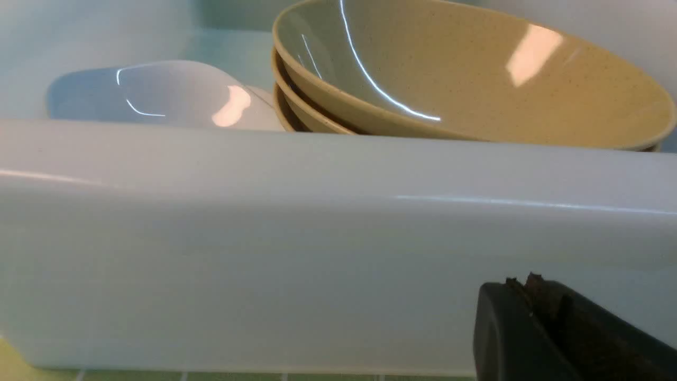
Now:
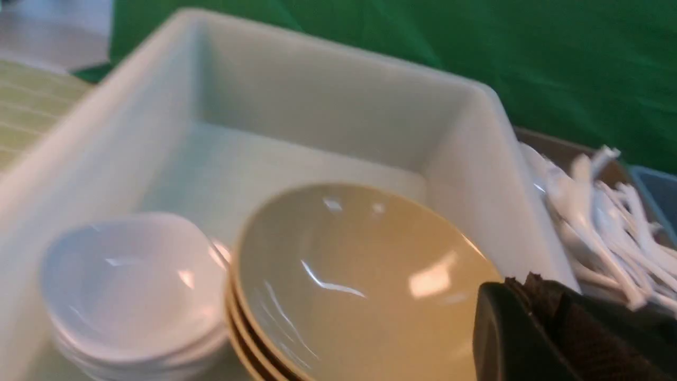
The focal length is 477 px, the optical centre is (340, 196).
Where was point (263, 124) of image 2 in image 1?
[276, 23]
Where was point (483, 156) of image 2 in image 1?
out of view
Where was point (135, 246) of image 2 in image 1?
[155, 94]
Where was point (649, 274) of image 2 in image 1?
out of view
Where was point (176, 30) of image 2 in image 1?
out of view
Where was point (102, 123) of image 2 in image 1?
out of view
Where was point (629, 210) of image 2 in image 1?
out of view
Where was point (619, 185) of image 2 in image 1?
out of view
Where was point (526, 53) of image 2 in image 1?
out of view
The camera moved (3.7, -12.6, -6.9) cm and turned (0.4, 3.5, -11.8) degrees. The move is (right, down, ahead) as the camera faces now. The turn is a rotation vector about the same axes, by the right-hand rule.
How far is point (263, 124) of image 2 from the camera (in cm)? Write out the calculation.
In image 1: (276, 23)
Lens distortion: small
Corrected for the turn = (276, 23) rotated by (-0.4, -3.5, 11.8) degrees = (283, 13)
Parallax in y = 13 - 124 = -111 px
Pixels from centre = 13 - 196 = -183 px
Depth = (focal length * move down - pixels from centre * move ahead) / parallax = (477 * (-12.6) - (-183) * (-6.9)) / (-111) = (-6010.2 - 1262.7) / (-111) = -7272.9 / (-111) = 65.5 cm
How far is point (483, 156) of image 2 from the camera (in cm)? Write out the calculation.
In image 1: out of view, so can't triangulate
Depth by eye ~ 54.1 cm
